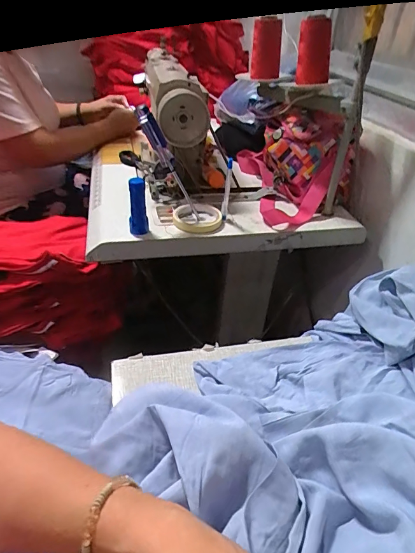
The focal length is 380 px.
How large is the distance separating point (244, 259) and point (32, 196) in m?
0.611

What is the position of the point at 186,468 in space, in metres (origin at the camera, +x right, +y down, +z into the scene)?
(-0.016, 0.146, 0.285)

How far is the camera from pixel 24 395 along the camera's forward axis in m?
0.545

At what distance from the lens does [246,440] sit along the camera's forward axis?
0.313 m

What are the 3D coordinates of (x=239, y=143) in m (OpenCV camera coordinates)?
(0.088, -0.372, 1.052)

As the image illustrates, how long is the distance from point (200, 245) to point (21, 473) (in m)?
0.486

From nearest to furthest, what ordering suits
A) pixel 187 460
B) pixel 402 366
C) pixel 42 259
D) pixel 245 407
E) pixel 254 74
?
pixel 187 460, pixel 245 407, pixel 402 366, pixel 42 259, pixel 254 74

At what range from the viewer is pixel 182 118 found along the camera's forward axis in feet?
2.417

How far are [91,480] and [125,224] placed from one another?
25.42 inches

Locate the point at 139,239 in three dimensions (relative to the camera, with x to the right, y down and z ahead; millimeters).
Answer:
(-119, -65, 654)

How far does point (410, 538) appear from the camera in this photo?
253mm

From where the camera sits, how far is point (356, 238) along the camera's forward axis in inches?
29.60

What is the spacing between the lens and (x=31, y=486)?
24.3cm

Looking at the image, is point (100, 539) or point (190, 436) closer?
point (100, 539)

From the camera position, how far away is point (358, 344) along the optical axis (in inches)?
17.26

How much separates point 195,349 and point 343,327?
0.192 m

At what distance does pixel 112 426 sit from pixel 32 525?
12.4 centimetres

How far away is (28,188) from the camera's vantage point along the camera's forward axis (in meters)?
0.991

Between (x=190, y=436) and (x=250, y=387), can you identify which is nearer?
(x=190, y=436)

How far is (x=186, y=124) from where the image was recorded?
748 mm

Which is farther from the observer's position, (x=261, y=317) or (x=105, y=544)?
(x=261, y=317)

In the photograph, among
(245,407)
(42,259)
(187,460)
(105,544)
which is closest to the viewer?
(105,544)

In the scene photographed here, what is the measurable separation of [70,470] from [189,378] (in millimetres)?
182
